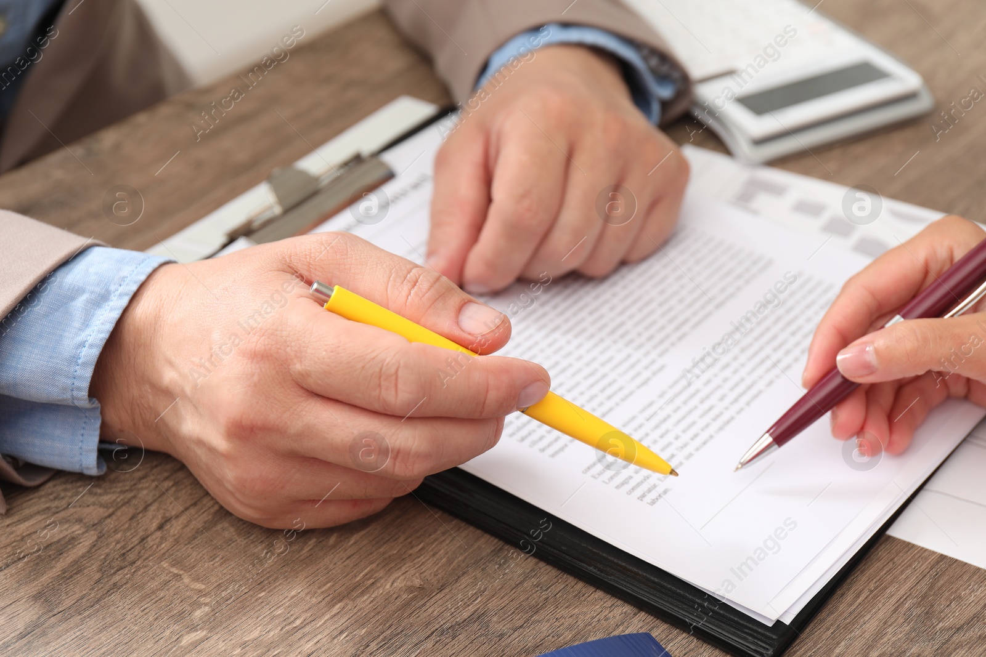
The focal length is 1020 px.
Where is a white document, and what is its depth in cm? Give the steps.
Location: (689, 399)
Opposite edges: (389, 162), (872, 532)
Apparent span = √((872 − 389)² + (532 − 162)²) = 608 px
Real span ≈ 20.8 cm
Depth = focal length × real span ÷ apparent span = 1020 × 20.8 ÷ 608 = 34.9 cm
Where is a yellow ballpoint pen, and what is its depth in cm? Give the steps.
Location: (537, 411)
Opposite edges: (312, 284), (675, 476)
Apparent span = √((675 − 312)² + (476 − 284)²) = 411 px
Real span ≈ 12.4 cm
Depth = focal length × real span ÷ apparent span = 1020 × 12.4 ÷ 411 = 30.8 cm
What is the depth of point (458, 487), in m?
0.330
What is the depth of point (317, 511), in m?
0.321
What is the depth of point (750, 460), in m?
0.325
